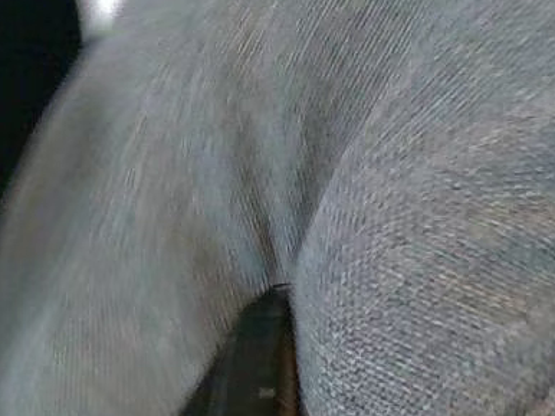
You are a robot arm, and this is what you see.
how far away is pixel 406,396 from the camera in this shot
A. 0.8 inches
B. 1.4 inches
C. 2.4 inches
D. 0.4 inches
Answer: C
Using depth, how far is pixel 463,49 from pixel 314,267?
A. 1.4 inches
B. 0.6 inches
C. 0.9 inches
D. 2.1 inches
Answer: A
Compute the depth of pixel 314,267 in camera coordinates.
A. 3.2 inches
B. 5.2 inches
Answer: A
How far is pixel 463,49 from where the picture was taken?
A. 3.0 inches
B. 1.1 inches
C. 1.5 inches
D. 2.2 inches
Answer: A
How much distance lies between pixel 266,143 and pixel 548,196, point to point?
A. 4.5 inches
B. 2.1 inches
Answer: B
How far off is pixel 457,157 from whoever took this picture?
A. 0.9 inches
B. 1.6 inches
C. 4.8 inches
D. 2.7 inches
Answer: D
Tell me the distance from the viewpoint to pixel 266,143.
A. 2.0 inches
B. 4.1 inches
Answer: B
